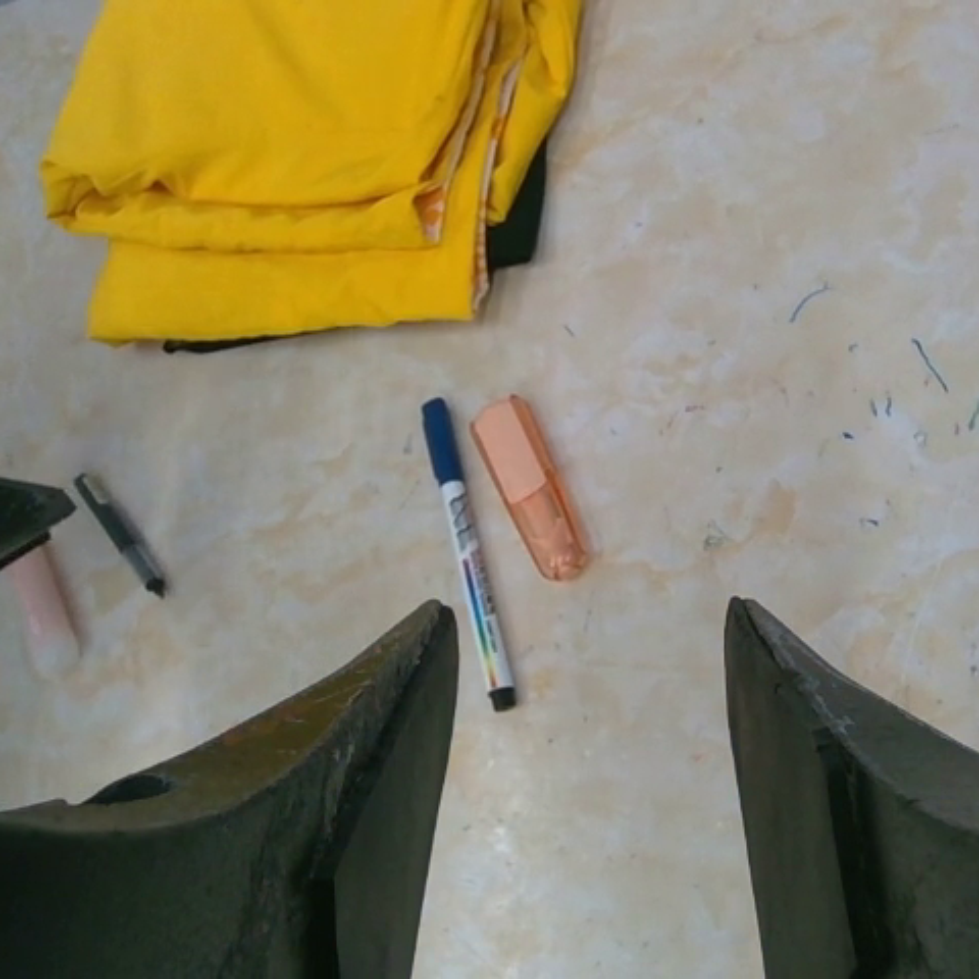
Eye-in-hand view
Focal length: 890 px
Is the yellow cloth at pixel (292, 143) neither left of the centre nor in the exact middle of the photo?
no
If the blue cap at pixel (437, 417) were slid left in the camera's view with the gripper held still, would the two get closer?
no
